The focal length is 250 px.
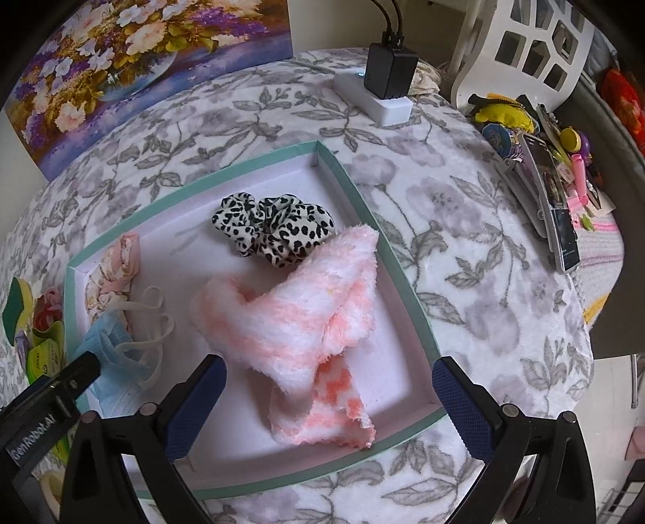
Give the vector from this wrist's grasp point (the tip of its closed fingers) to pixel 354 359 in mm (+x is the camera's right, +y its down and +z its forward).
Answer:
(18, 16, 36)

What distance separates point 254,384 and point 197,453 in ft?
0.26

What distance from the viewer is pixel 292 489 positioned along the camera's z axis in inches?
5.27

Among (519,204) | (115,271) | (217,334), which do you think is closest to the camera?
(217,334)

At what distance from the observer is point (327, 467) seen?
0.12 metres

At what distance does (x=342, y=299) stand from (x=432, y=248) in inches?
4.81

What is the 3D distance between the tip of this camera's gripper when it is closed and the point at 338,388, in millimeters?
29

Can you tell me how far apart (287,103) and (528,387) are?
415 millimetres

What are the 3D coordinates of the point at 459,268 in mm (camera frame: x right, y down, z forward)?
(113, -13, 190)

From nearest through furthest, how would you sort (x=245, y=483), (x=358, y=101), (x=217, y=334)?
(x=217, y=334)
(x=245, y=483)
(x=358, y=101)

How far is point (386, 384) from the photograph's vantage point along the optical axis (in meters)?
0.16

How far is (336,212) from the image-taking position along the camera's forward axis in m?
0.20

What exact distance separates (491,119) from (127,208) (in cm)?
48.3

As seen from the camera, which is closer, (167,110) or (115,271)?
(115,271)

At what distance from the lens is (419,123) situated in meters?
0.25

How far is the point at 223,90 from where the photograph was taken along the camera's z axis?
0.27 metres

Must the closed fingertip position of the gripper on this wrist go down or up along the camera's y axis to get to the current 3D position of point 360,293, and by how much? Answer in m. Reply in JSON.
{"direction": "up", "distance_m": 0.031}

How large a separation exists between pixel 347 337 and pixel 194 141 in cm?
28.4

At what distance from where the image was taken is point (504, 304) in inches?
7.12

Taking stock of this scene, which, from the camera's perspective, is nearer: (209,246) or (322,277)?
(322,277)

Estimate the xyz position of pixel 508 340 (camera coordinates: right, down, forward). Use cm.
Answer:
(15.9, 4.9, 17.1)

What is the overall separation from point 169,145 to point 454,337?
1.246 feet

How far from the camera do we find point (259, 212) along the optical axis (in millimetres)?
168

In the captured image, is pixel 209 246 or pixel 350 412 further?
pixel 209 246

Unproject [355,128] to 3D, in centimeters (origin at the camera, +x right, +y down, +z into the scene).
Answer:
(3.3, -17.6, 24.0)

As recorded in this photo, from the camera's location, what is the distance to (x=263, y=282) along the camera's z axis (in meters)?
0.18

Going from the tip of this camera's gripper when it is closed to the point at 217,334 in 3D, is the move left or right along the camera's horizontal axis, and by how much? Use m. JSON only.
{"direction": "left", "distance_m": 0.048}
